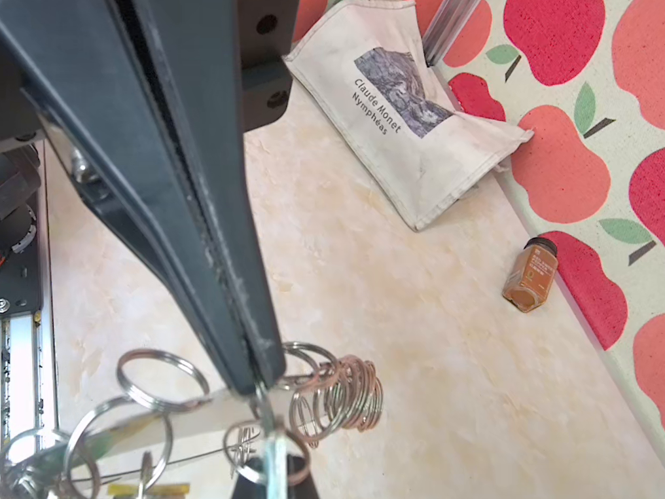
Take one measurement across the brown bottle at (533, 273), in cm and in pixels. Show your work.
Actual span ≈ 11.1 cm
Edges: (518, 308), (549, 239)
Apparent span = √((549 − 518)² + (308 − 239)²) = 76 px
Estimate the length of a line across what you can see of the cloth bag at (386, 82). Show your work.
Actual span ≈ 34.8 cm
Edges: (327, 13), (474, 184)
Apparent span = √((474 − 327)² + (184 − 13)²) = 225 px
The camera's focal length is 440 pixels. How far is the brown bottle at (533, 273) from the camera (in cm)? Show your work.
Distance = focal length × actual span / apparent span = 440 × 11.1 / 76 = 64.3 cm
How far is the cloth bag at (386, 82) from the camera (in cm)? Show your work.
Distance = focal length × actual span / apparent span = 440 × 34.8 / 225 = 68.1 cm
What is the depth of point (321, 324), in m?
0.554
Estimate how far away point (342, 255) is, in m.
0.614
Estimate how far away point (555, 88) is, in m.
0.690
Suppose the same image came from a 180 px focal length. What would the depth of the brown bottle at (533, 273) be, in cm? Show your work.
Distance = focal length × actual span / apparent span = 180 × 11.1 / 76 = 26.3 cm
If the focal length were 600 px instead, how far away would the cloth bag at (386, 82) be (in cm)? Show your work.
Distance = focal length × actual span / apparent span = 600 × 34.8 / 225 = 92.8 cm
